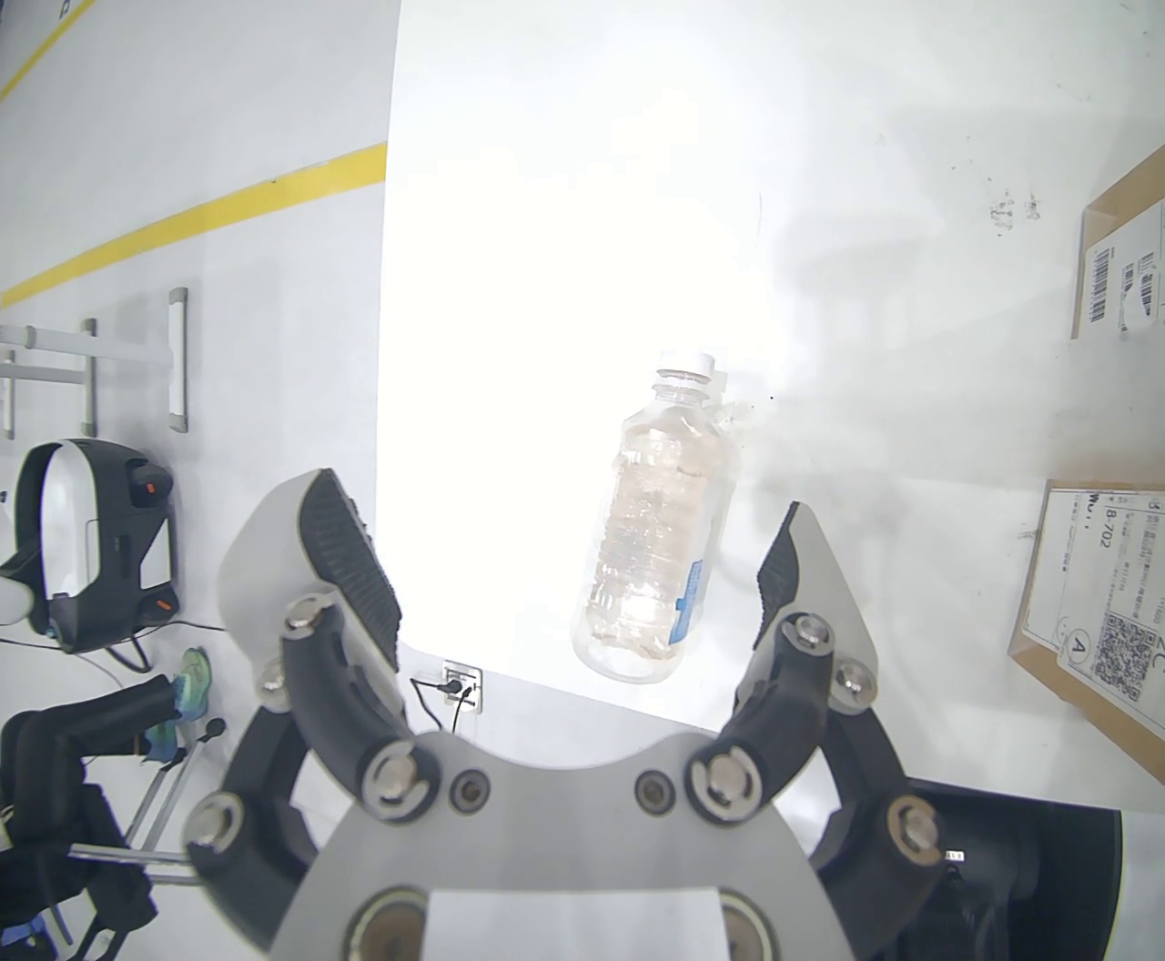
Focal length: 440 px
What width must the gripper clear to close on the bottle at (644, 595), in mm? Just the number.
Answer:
66
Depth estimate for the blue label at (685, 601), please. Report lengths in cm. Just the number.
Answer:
23.7
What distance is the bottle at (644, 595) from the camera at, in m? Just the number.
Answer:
0.284
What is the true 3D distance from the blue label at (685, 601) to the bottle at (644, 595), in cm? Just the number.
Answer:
4.9
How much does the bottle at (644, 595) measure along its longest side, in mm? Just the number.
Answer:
215
